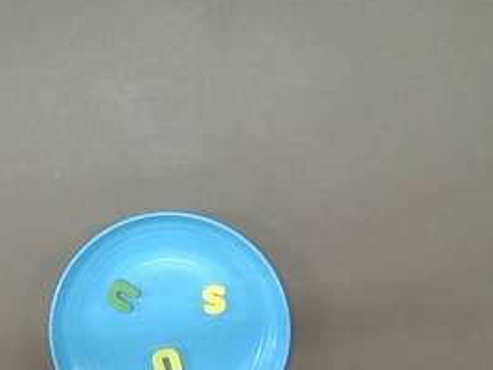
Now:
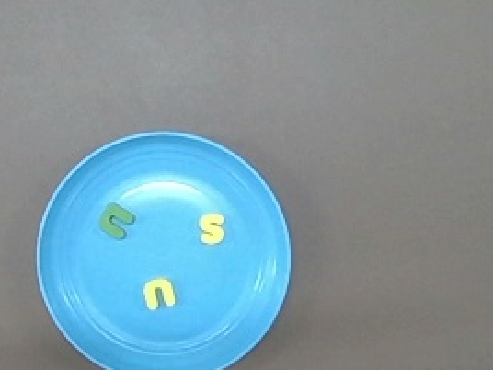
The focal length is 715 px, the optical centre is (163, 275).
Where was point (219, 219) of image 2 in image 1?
[221, 291]
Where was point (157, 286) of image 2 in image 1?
[164, 355]
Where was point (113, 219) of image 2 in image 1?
[120, 294]
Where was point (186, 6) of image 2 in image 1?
[181, 91]
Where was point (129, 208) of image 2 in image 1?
[135, 283]
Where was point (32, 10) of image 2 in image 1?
[35, 101]
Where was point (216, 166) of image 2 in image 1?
[215, 241]
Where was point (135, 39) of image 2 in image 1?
[133, 124]
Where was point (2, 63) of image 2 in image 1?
[10, 152]
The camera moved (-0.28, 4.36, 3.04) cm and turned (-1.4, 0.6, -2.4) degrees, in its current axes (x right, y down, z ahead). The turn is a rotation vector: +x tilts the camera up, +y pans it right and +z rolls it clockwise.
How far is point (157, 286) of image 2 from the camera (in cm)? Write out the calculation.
Same point in image 1: (164, 355)
Lens distortion: small
Without the rotation = (164, 355) rotated by (1.4, -0.6, 2.4) degrees = (154, 337)
Disparity in y = 337 - 286 = 51 px
Pixels from centre = 337 - 275 = 62 px
Depth = (focal length * move down - pixels from centre * move ahead) / disparity = (715 * 4.36 - 62 * 3.04) / 51 = (3117.4 - 188.48) / 51 = 2928.92 / 51 = 57.4 cm
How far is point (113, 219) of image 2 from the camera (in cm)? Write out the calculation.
Same point in image 1: (120, 294)
Lens distortion: small
Without the rotation = (120, 294) rotated by (1.4, -0.6, 2.4) degrees = (112, 275)
Disparity in y = 275 - 219 = 56 px
Pixels from centre = 275 - 275 = 0 px
Depth = (focal length * move down - pixels from centre * move ahead) / disparity = (715 * 4.36 - 0 * 3.04) / 56 = (3117.4 - 0) / 56 = 3117.4 / 56 = 55.7 cm
